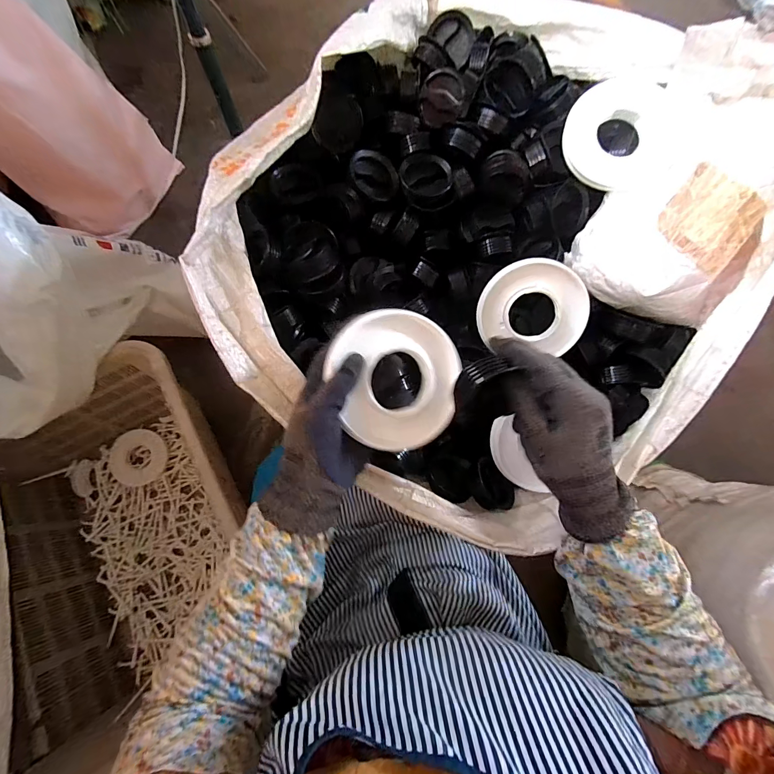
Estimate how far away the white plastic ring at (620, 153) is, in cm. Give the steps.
Edges: (561, 135), (674, 134)
Physical size ≈ 14.0 cm
Size in pixels = √((674 - 561)² + (135 - 134)²) = 113 px
Focal length ≈ 360 px
Depth = focal length · physical size / size in pixels = 360 · 14.0 / 113 = 44.6 cm
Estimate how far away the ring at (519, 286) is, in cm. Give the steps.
Edges: (476, 309), (590, 308)
Physical size ≈ 14.4 cm
Size in pixels = √((590 - 476)² + (309 - 308)²) = 114 px
Depth = focal length · physical size / size in pixels = 360 · 14.4 / 114 = 45.5 cm
